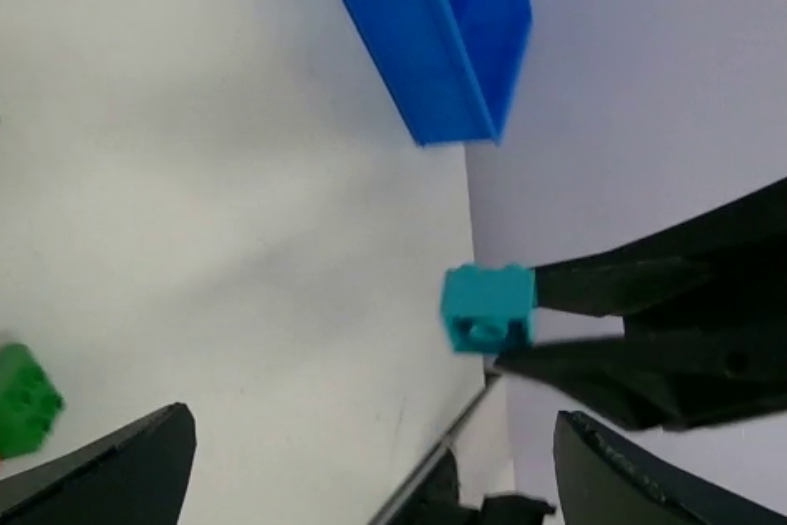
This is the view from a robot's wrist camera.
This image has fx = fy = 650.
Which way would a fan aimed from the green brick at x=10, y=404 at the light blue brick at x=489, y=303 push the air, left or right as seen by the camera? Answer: right
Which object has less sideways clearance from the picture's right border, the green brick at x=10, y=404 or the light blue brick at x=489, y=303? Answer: the light blue brick
